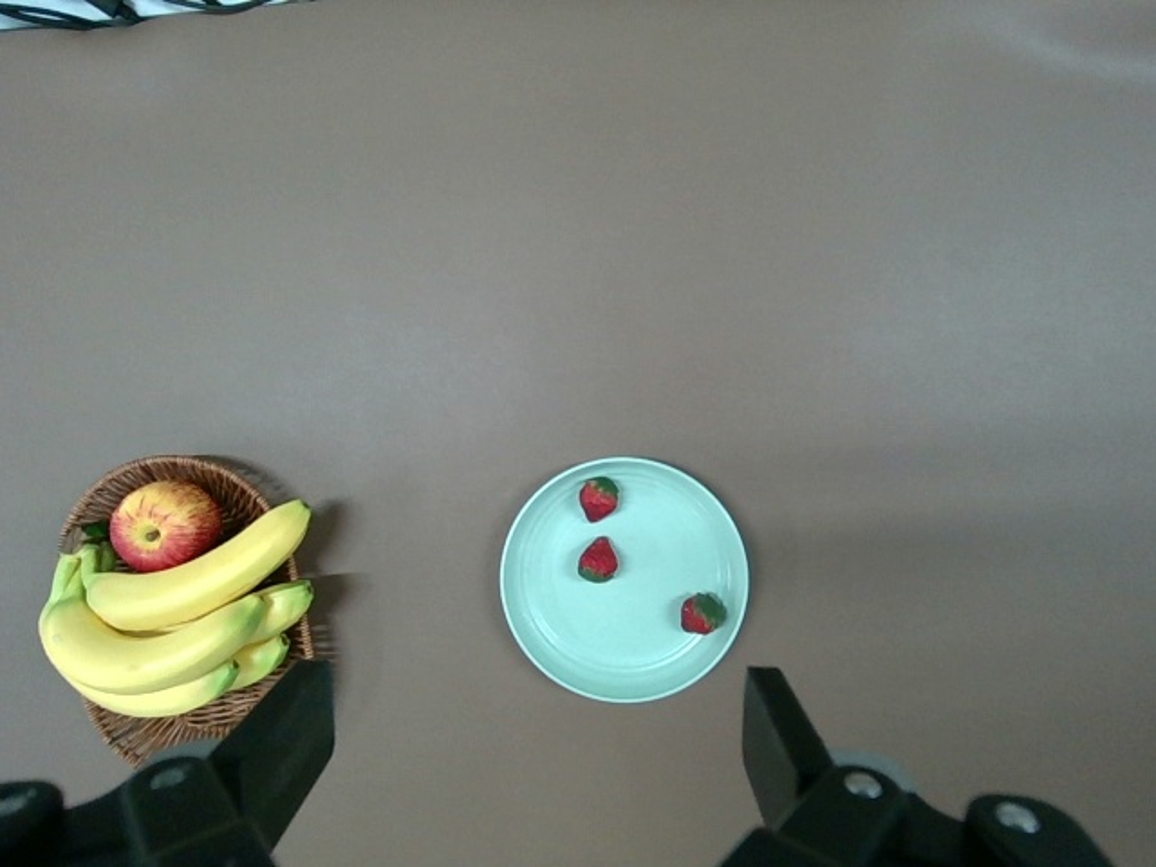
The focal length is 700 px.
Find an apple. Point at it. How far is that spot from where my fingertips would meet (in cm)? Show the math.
Where the fingertips would meet: pixel (539, 705), depth ≈ 16.4 cm
Apple: pixel (167, 522), depth ≈ 53.3 cm
Ahead = object depth - fingertip depth = 53.3 - 16.4 = 36.9 cm
Right of the fingertips ≈ -30.9 cm
Down from the fingertips ≈ 0.0 cm
Distance = √(ahead² + right² + down²) = √(36.9² + (-30.9)² + 0.0²) = 48.1 cm
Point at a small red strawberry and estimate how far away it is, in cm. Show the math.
Position in the image: (705, 613)
Opposite edges: (681, 613), (727, 613)
Size in the image = 727 - 681 = 46 px
True size ≈ 3.6 cm
Distance = focal length · true size / size in the image = 700 · 3.6 / 46 = 54.8 cm
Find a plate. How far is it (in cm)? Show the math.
Position in the image: (611, 642)
Opposite edges: (501, 579), (748, 579)
Size in the image = 748 - 501 = 247 px
True size ≈ 19.9 cm
Distance = focal length · true size / size in the image = 700 · 19.9 / 247 = 56.4 cm
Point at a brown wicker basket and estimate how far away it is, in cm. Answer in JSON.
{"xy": [134, 739], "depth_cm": 58.7}
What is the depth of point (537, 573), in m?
0.58
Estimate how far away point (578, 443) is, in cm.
58.3
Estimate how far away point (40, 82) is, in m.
0.59
